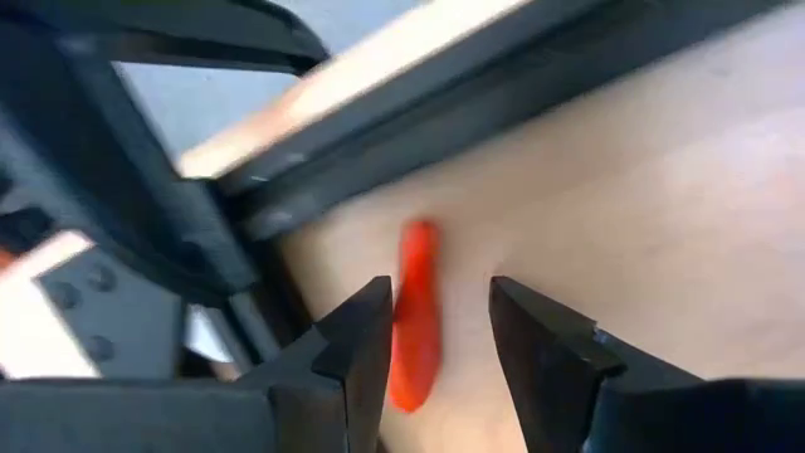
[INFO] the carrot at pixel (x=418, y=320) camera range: 11 cm
